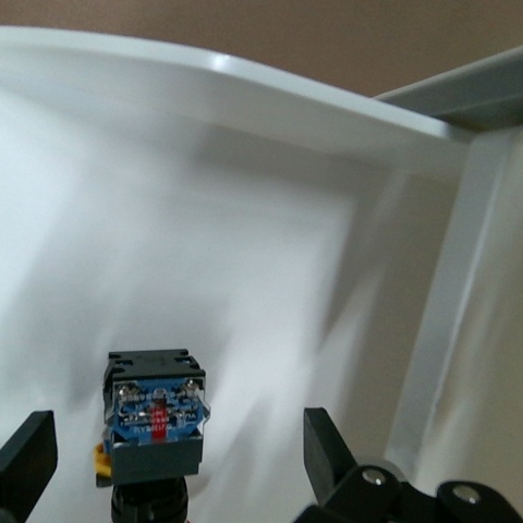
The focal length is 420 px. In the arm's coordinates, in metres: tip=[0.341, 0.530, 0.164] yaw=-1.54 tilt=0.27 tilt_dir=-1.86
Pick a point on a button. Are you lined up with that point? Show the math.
Button: at (156, 421)
Where the gripper would land: (179, 416)
Offset right in the picture: about -0.012 m
Offset up in the picture: about 0.008 m
Picture right, in the arm's axes = (cos(yaw), sin(yaw)) = (cos(-1.54), sin(-1.54)) = (0.031, -1.000)
Picture up, in the arm's axes = (-sin(yaw), cos(yaw)) = (1.000, 0.031)
Move = offset right * picture right + offset up * picture up = -0.012 * (0.031, -1.000) + 0.008 * (1.000, 0.031) = (0.008, 0.012) m
New position = tip + move = (0.341, 0.530) + (0.008, 0.012) = (0.349, 0.542) m
Length of the move = sqrt(0.008^2 + 0.012^2) = 0.014 m
Lined up (within 0.02 m)? 0.014 < 0.02, so yes
